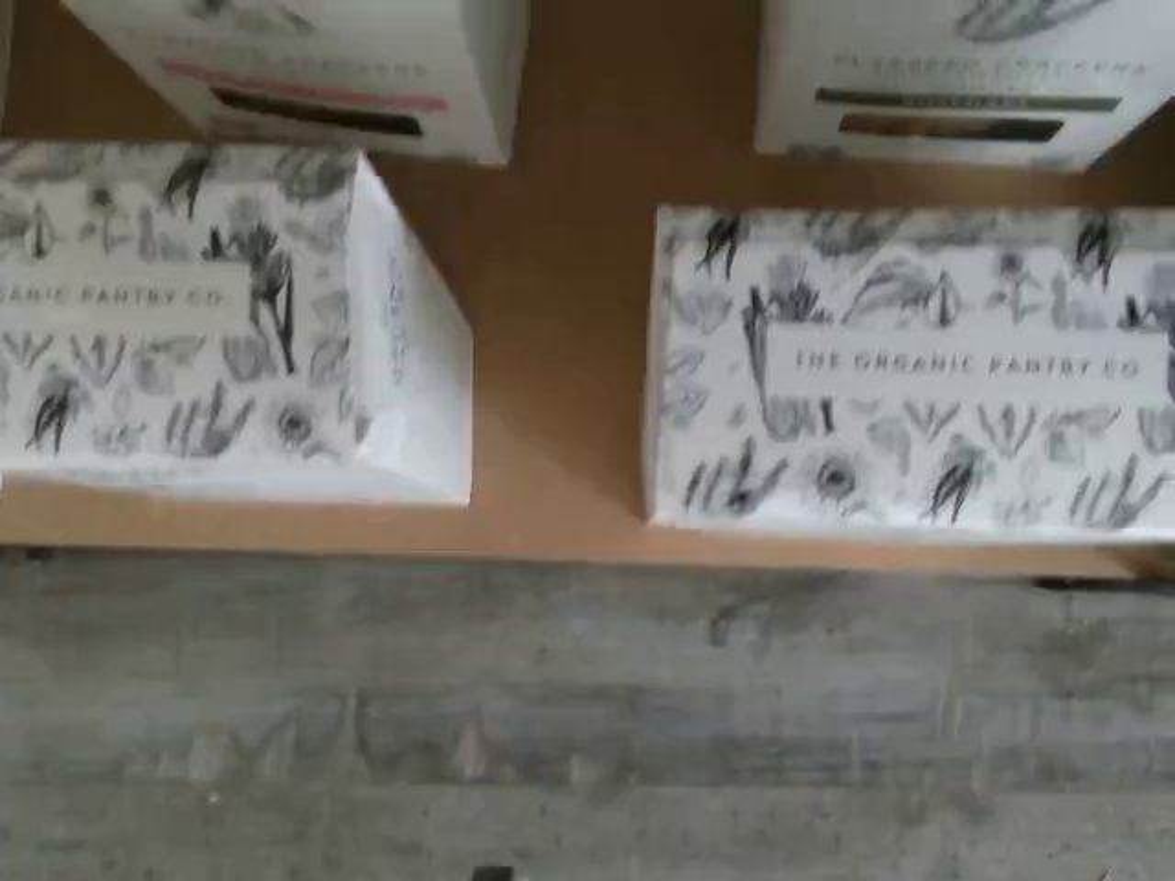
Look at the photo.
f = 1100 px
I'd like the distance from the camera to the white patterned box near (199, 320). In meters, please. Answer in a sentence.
The photo places the white patterned box near (199, 320) at a depth of 0.222 m.

